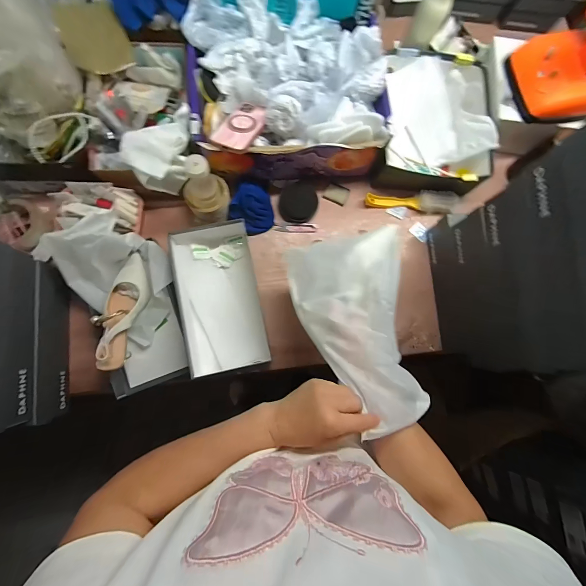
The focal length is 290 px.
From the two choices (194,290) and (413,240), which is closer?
(194,290)

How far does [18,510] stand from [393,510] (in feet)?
7.221

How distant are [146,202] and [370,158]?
1.647 ft

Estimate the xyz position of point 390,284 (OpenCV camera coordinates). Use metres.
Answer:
(0.166, -0.015, 0.496)

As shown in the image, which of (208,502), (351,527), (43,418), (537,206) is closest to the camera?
(351,527)

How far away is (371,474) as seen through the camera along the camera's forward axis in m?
0.293

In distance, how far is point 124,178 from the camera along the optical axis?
0.601 metres

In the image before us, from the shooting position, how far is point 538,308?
16.80 inches

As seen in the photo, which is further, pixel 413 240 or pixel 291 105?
pixel 413 240

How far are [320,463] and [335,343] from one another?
0.157m

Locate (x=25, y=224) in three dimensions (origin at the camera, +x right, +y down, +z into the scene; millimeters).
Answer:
(-597, -153, 654)

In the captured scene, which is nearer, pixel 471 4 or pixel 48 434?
pixel 471 4

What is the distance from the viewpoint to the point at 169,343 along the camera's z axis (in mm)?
648

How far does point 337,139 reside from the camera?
1.889 ft

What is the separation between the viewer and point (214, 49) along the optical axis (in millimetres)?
570

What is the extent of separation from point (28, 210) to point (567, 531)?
4.554 ft

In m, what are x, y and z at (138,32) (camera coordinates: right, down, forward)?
(-0.335, -0.565, 0.636)

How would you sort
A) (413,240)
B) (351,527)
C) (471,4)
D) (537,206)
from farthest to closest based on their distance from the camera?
(471,4), (413,240), (537,206), (351,527)

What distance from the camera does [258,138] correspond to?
0.599 m

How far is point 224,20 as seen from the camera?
1.876 ft

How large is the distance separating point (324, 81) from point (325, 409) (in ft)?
1.944

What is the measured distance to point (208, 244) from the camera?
663 millimetres

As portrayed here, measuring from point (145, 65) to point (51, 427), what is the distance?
189.1 cm
